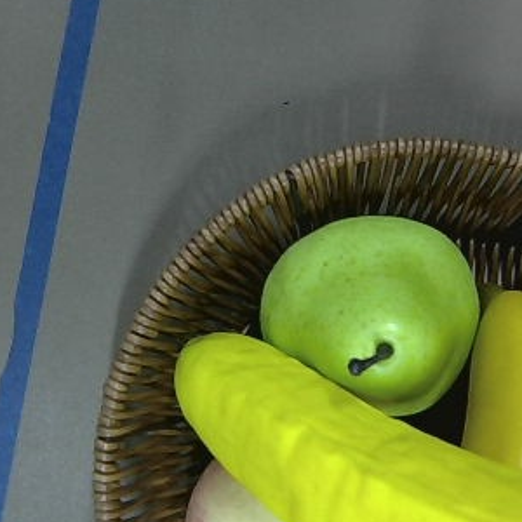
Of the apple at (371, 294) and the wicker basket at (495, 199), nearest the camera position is the apple.
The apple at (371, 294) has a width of 2.7 inches.
